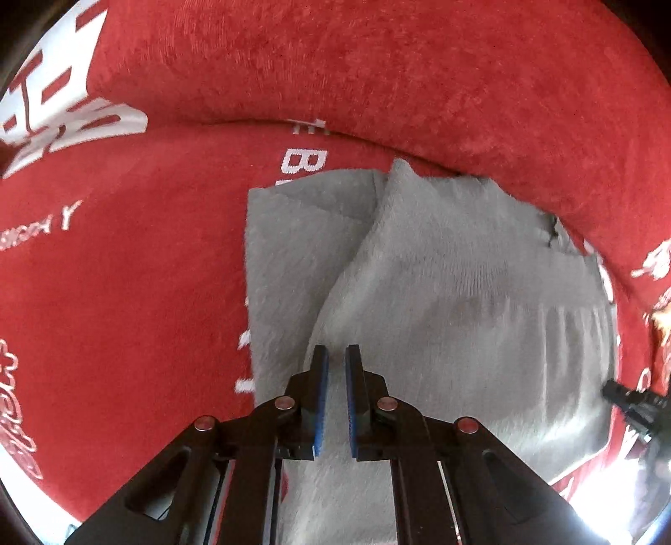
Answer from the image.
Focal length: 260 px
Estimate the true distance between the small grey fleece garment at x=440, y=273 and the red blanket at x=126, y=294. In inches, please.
Around 8.5 in.

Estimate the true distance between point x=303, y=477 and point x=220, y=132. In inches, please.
Around 10.1 in.

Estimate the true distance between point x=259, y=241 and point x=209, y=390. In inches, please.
Around 3.7 in.

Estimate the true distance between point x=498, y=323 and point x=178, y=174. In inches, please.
Around 10.5 in.

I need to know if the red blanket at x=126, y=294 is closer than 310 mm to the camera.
Yes.

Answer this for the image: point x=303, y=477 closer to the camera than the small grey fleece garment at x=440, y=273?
Yes.

